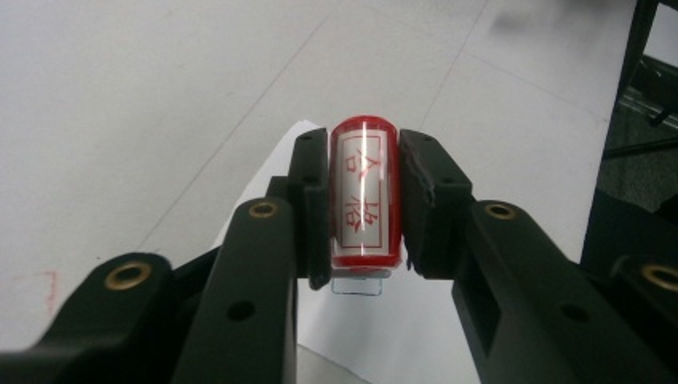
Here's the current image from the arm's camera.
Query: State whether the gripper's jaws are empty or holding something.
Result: Holding something
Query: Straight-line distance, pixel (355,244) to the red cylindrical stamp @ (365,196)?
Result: 0.014 m
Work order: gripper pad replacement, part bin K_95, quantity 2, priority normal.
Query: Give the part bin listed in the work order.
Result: The part bin listed is K_95.
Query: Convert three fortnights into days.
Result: Three fortnights is 42 days.
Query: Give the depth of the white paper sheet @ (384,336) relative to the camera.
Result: 0.158 m
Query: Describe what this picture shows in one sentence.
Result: A black two-fingered gripper holds a small red cylindrical object with a white label bearing red characters, above a white sheet of paper.
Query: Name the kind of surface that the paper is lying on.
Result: The paper is lying on a pale, flat tabletop marked with thin lines.
